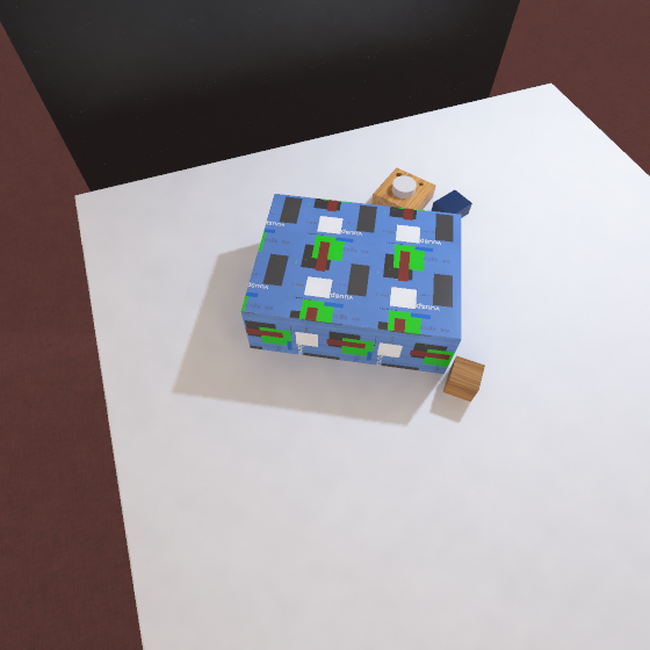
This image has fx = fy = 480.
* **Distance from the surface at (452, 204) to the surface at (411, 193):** 6 cm
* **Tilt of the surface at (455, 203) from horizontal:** 1°
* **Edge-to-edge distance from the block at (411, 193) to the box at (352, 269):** 6 cm
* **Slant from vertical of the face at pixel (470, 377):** 90°
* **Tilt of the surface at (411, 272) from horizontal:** 0°
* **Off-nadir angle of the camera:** 32°
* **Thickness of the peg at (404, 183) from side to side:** 4 cm
